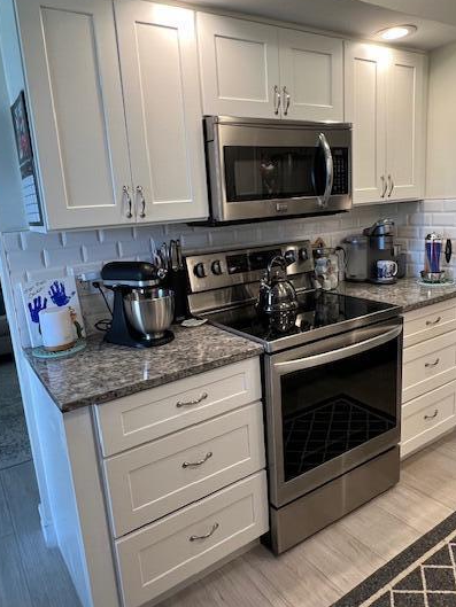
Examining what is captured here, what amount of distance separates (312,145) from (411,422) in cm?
146

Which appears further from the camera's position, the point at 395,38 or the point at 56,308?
the point at 395,38

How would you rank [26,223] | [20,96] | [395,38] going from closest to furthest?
[20,96]
[26,223]
[395,38]

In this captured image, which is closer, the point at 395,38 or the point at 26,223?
the point at 26,223

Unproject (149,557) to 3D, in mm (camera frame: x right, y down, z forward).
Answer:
(-264, 861, 1538)

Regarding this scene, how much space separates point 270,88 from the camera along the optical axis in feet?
6.15

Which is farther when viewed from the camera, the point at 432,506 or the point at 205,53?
the point at 432,506

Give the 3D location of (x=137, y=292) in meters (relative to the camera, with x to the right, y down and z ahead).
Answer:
(-0.34, -0.04, 1.66)

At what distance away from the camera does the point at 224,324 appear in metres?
1.93

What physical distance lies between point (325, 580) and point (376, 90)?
7.30 feet

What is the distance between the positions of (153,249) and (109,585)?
1.29 metres

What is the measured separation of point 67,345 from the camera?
172 centimetres

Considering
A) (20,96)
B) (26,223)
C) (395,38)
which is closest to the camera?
(20,96)

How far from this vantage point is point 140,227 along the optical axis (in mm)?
2003

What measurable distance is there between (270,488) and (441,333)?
122cm

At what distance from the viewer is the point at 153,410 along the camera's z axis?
145 cm

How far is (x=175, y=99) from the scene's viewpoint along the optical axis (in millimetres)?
1679

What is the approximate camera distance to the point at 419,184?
8.25ft

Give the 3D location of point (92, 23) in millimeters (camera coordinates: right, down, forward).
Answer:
(-457, -948, 1505)

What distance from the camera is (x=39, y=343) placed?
1.80 m

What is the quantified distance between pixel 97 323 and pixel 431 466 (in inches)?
73.2

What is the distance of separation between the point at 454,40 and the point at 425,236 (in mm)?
1024

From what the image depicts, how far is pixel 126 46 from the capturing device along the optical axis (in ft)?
5.14
